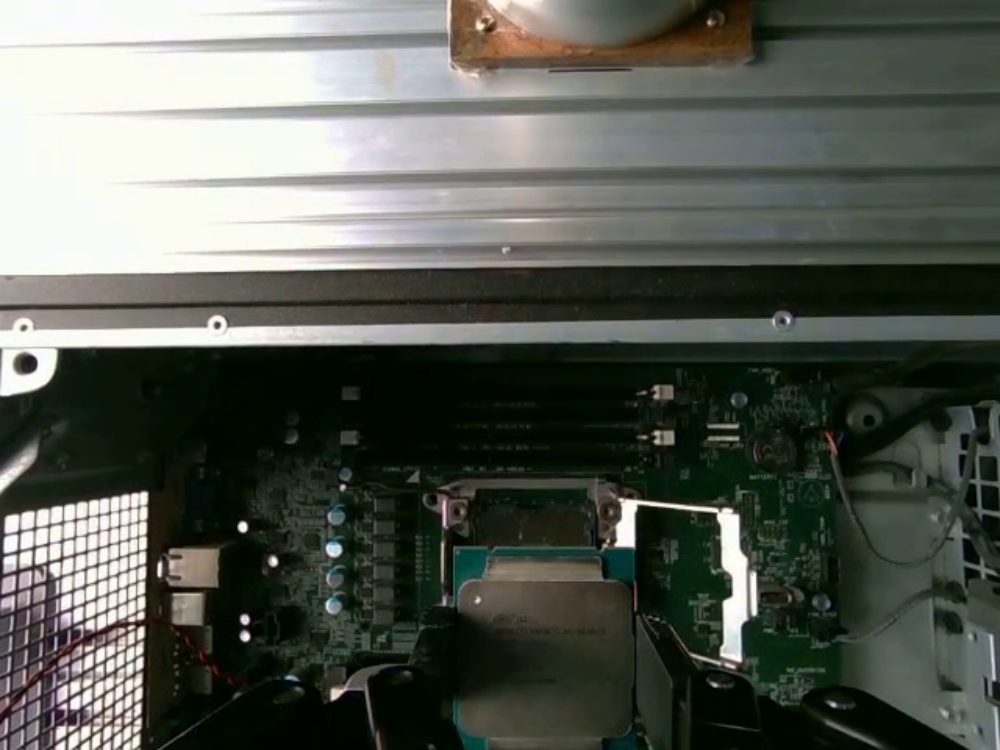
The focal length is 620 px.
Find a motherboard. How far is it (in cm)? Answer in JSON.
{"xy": [377, 472], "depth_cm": 29.6}
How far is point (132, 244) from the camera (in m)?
0.33
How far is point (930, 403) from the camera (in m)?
0.30
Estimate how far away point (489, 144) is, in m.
0.33
